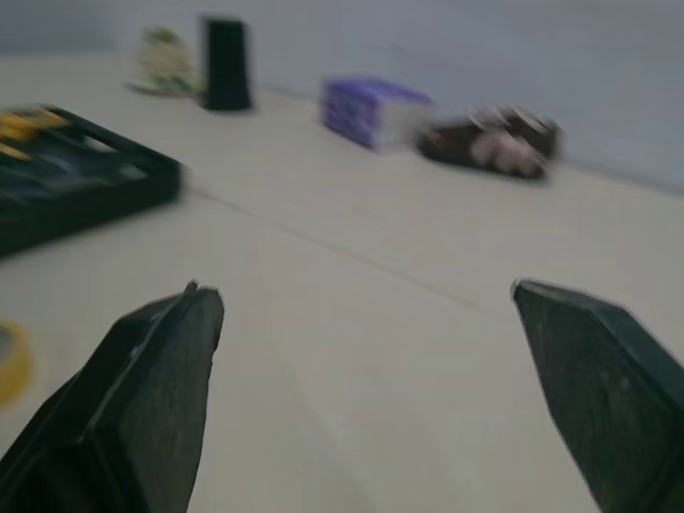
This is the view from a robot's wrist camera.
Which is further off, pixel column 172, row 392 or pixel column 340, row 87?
That would be pixel column 340, row 87.
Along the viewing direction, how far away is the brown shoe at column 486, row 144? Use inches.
19 in from the camera.
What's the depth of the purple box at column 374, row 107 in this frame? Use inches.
The camera is 20 in from the purple box at column 374, row 107.
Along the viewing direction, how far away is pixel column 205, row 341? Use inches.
Pixel column 205, row 341 sits about 4 in away.
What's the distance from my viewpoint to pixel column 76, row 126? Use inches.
Estimated at 16 in.
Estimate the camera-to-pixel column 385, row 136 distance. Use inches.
Around 20 in.
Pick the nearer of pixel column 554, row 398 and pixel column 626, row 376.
Pixel column 626, row 376 is nearer.
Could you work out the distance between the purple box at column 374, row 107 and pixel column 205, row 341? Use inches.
18 in or so.
